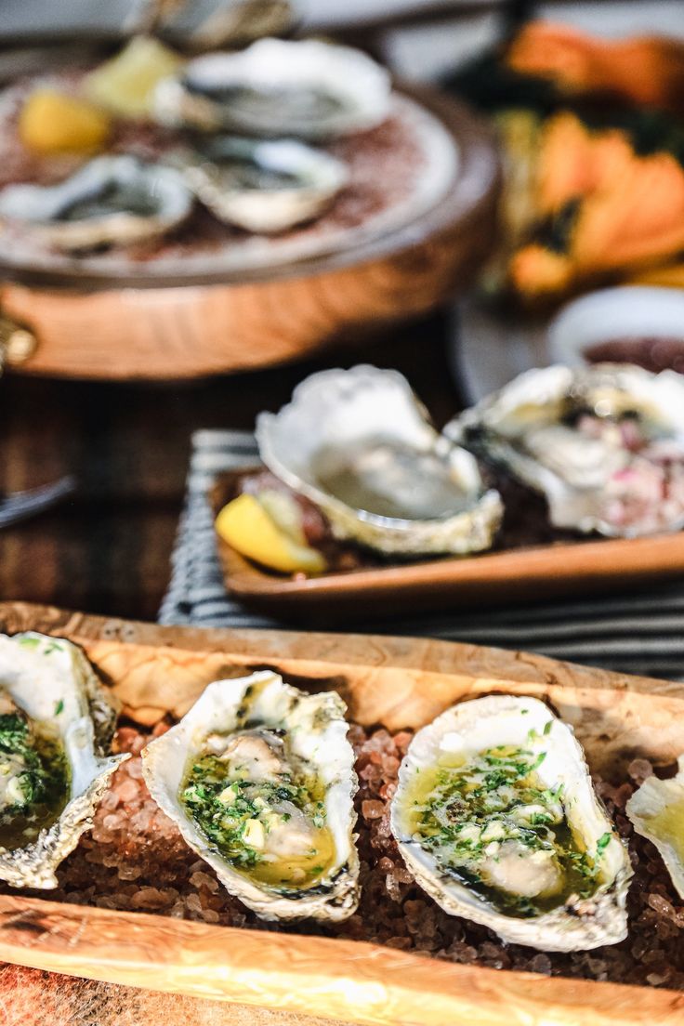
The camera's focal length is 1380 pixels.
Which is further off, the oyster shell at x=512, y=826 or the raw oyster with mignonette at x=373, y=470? My answer is the raw oyster with mignonette.
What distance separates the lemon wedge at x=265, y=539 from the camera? Approximately 482 mm.
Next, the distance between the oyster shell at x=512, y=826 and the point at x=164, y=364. Around 272 mm.
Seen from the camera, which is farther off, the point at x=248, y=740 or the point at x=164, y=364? The more distant is the point at x=164, y=364.
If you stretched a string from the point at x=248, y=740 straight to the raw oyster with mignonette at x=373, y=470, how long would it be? Best guess: 143 mm.
